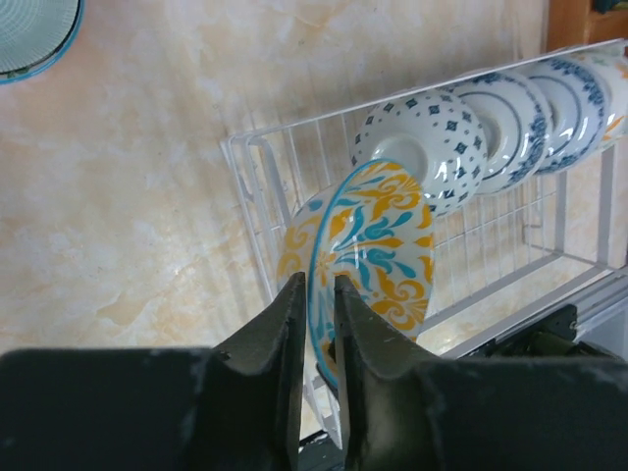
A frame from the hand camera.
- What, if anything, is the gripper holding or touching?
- A yellow-and-teal patterned dish
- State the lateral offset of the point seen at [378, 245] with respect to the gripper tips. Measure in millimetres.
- Looks like 34 millimetres right.
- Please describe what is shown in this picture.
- A dark gripper is positioned at a patterned dish in a light-coloured wire rack that also holds several other patterned dishes, on a beige marbled surface.
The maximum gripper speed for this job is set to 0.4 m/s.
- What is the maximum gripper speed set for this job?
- 0.4 m/s
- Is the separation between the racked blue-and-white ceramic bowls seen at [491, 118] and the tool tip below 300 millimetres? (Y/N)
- Y
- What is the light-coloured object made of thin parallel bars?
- It is a dish rack.
